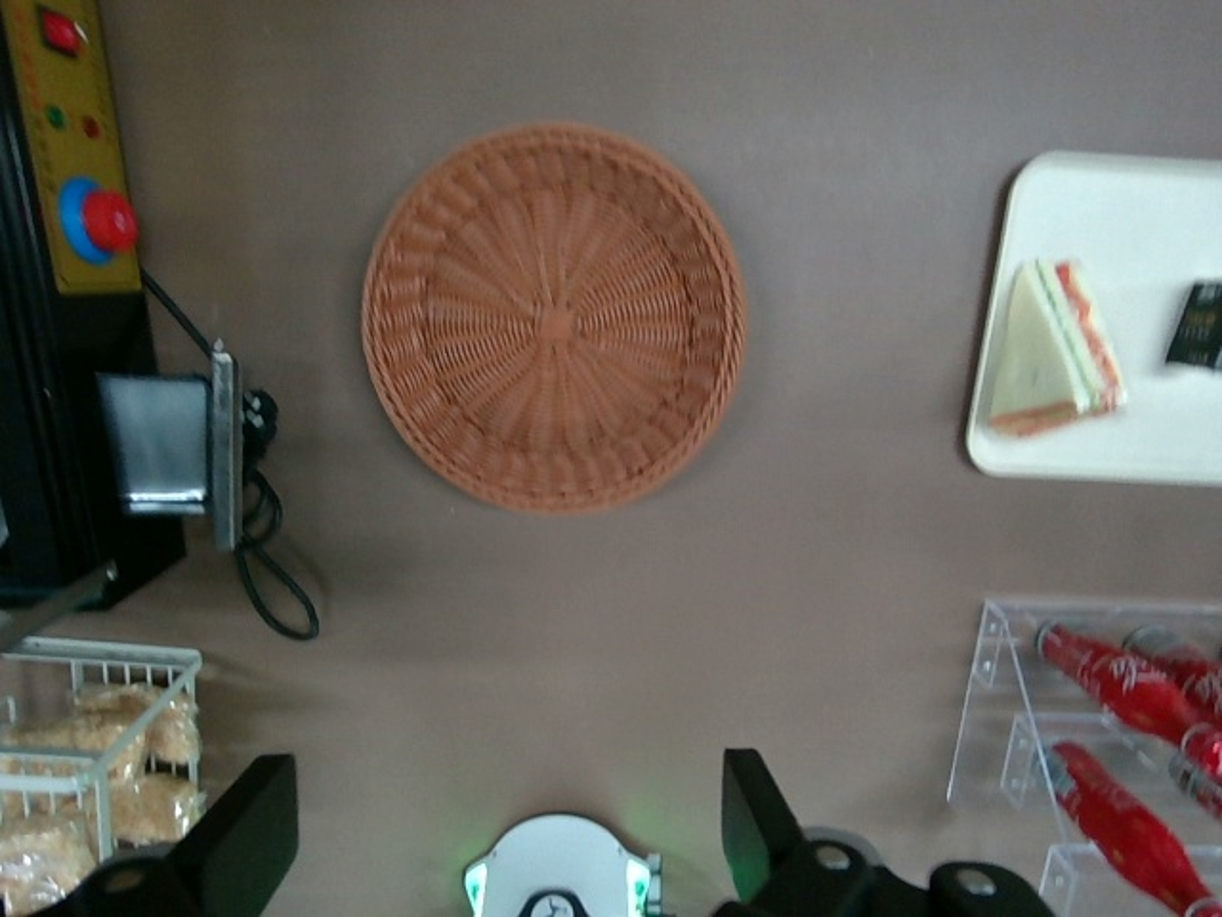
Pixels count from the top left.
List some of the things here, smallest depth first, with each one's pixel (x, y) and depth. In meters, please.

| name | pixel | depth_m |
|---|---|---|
| red bottle | [1129, 835] | 0.545 |
| white wire basket | [33, 778] | 0.564 |
| sandwich | [1056, 365] | 0.574 |
| red bottle | [1135, 690] | 0.596 |
| round wicker basket | [554, 314] | 0.607 |
| white rectangular tray | [1144, 232] | 0.614 |
| plastic-wrapped bread | [92, 732] | 0.628 |
| plastic-wrapped bread | [174, 736] | 0.664 |
| plastic-wrapped bread | [149, 809] | 0.665 |
| clear acrylic rack | [1016, 703] | 0.725 |

